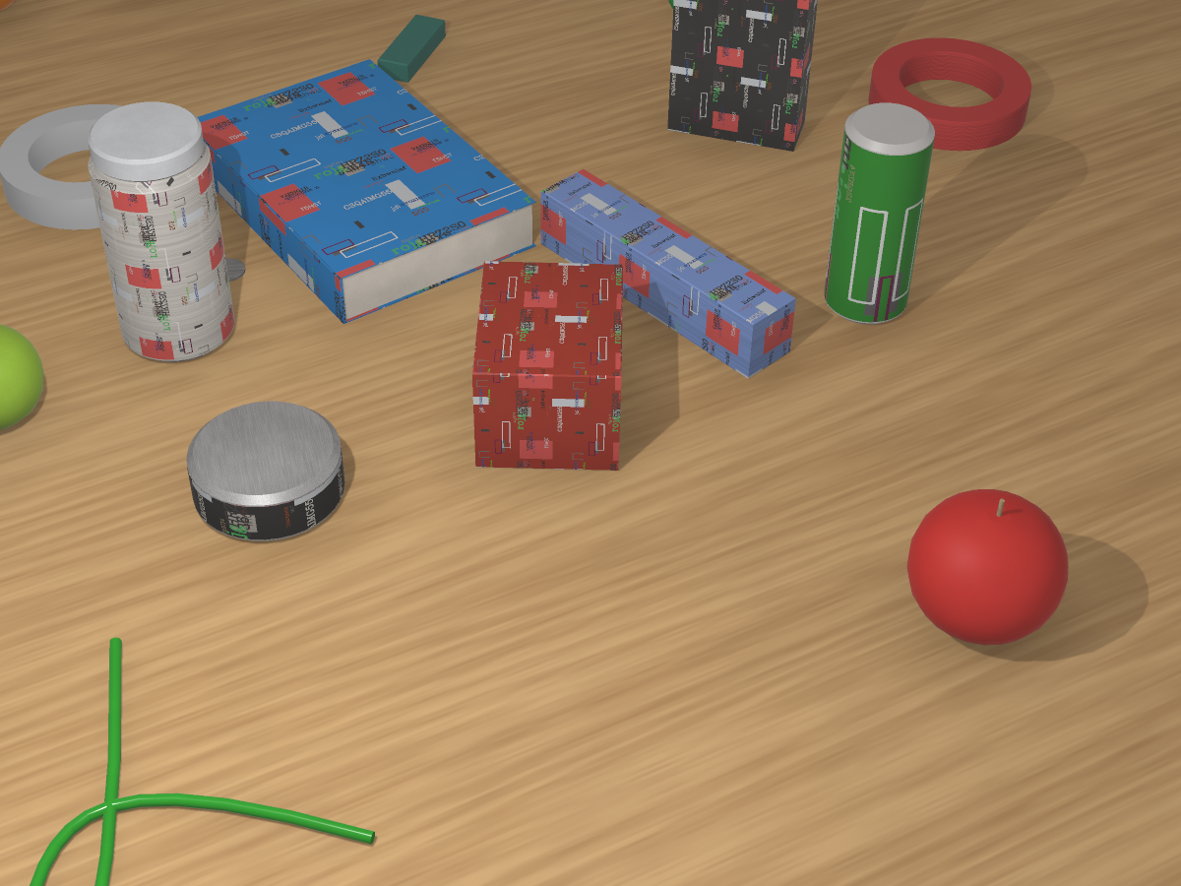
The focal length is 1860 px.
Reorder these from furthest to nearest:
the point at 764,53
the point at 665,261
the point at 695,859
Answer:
the point at 764,53, the point at 665,261, the point at 695,859

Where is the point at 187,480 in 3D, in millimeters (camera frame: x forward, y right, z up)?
(1060, -229, -22)

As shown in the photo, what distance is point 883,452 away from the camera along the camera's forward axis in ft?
3.564

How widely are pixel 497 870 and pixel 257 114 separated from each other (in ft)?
2.022

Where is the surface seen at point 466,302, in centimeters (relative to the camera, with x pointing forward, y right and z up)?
(118.4, -7.9, 8.9)

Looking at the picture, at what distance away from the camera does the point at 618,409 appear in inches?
40.90

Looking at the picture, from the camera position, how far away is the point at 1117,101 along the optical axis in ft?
4.498

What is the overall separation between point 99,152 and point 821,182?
0.500 meters

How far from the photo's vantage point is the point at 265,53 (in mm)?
1404

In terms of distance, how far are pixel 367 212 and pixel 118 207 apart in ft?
0.613

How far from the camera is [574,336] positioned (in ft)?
3.440

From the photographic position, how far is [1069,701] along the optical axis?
950mm

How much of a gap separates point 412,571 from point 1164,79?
0.736m

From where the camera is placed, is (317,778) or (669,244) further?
(669,244)

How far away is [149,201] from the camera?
1.050 meters

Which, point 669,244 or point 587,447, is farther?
point 669,244

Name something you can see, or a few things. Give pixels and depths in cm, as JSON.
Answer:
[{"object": "box", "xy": [548, 366], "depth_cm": 102.9}, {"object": "jar", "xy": [160, 230], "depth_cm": 106.5}]

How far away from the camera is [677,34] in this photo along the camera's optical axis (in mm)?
1281
